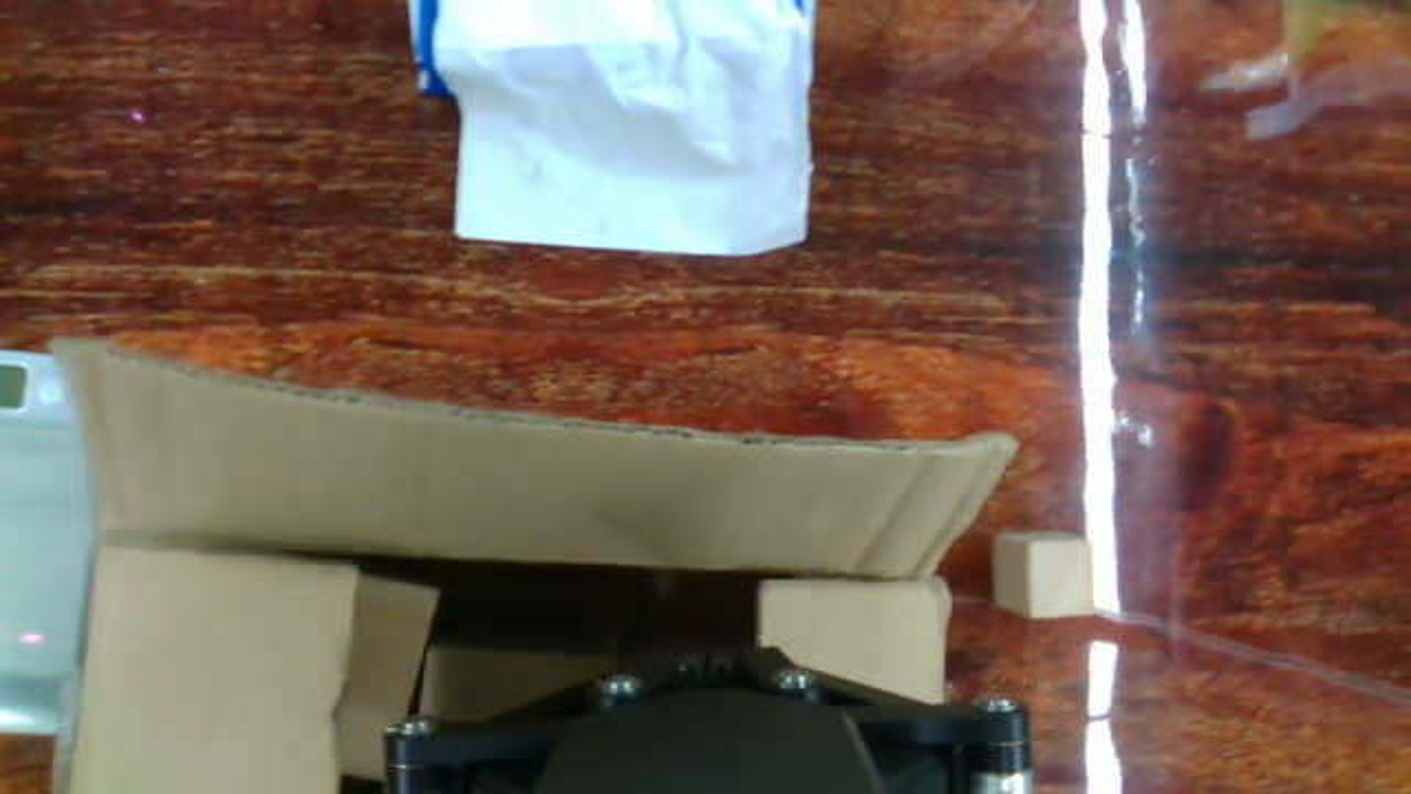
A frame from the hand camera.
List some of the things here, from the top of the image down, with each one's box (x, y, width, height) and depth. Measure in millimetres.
white paper bag: [432, 0, 382, 256], 373 mm
white plastic device: [0, 351, 93, 383], 336 mm
small wooden cube: [992, 532, 104, 88], 405 mm

